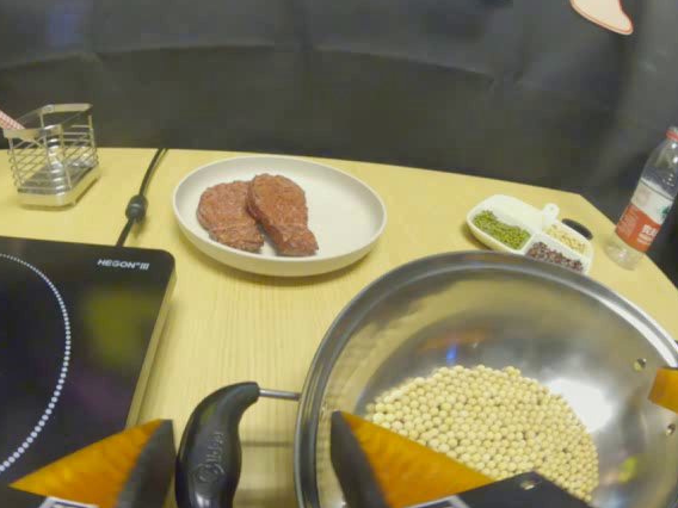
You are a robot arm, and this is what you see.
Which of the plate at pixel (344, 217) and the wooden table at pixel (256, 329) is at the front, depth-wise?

the wooden table

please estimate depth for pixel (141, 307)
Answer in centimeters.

19.5 centimeters

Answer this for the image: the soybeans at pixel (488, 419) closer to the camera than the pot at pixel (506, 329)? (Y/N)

Y

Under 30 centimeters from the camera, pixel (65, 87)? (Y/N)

N

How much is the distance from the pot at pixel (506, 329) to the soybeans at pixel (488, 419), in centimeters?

7.5 centimeters

